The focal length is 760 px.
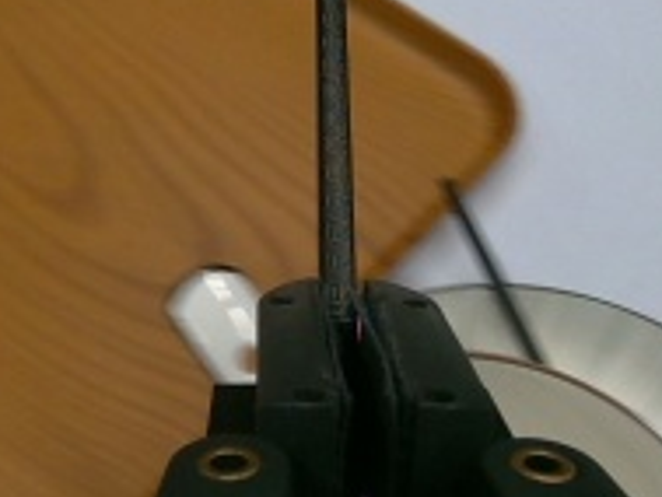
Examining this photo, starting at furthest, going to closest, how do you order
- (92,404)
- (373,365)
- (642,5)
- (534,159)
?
(642,5) > (534,159) > (92,404) > (373,365)

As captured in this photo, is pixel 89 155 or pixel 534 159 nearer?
pixel 89 155

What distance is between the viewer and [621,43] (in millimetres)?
333

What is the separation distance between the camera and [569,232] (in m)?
0.279

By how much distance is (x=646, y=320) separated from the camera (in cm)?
22.7

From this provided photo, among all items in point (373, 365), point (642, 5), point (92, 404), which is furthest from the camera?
point (642, 5)

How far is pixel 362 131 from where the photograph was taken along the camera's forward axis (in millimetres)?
289

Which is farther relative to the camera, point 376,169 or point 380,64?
point 380,64

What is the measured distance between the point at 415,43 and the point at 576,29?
0.073 meters

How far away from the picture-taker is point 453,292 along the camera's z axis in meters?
0.226

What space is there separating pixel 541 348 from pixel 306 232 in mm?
86

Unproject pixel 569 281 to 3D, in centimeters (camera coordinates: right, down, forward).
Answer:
(8.1, 1.2, 26.9)

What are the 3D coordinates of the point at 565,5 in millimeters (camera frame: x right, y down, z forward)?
(99, -103, 341)

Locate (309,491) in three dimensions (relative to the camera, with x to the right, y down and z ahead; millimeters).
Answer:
(-2, 25, 76)

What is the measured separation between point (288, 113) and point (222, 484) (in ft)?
0.770

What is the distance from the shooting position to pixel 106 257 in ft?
0.820

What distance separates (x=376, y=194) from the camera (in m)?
0.275

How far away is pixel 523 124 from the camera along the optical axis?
0.995ft

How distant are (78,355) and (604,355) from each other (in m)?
0.160

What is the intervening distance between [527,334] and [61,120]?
17.9 centimetres

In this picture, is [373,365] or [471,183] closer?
[373,365]

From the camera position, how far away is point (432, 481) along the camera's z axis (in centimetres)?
7.6

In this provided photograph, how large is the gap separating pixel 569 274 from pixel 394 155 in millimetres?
75
